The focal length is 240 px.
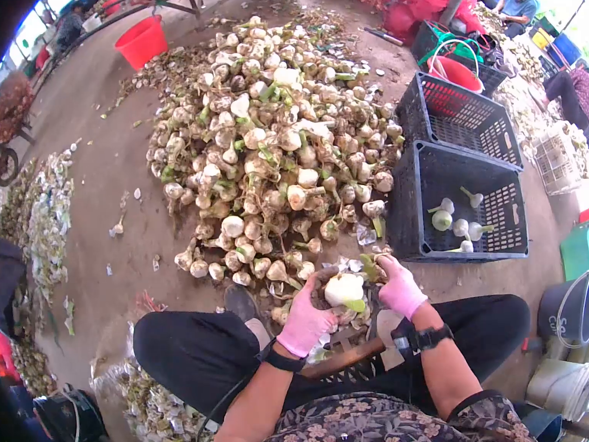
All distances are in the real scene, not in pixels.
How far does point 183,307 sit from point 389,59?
4.479 feet

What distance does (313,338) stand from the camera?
11.79 inches

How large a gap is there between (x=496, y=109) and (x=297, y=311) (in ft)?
3.36

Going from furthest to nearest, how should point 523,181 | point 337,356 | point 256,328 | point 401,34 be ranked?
point 401,34 → point 523,181 → point 256,328 → point 337,356

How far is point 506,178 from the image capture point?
53.5cm

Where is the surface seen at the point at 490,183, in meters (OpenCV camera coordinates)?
(0.667, -0.134, 0.596)

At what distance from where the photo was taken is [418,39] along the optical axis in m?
0.81

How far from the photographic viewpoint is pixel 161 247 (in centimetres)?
71.4

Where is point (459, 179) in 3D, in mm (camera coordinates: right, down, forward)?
(563, -148, 658)

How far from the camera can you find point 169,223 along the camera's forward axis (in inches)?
28.63

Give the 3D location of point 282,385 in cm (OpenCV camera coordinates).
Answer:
(-2.6, 24.3, 28.7)

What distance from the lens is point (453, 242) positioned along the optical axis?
2.145 feet

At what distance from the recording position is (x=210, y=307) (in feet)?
2.20

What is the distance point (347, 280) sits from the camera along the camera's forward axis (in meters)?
0.34

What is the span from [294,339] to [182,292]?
0.52 m

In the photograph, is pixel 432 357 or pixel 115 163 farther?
pixel 115 163

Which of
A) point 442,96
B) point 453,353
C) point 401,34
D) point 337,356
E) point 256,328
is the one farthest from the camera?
point 401,34

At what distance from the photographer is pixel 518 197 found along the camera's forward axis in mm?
496

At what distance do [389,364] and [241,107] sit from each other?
85.5cm

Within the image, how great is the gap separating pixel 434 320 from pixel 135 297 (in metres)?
0.85

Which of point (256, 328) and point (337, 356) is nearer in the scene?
point (337, 356)

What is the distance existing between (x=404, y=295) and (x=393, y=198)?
1.307ft

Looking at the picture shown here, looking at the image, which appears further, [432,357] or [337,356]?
[337,356]
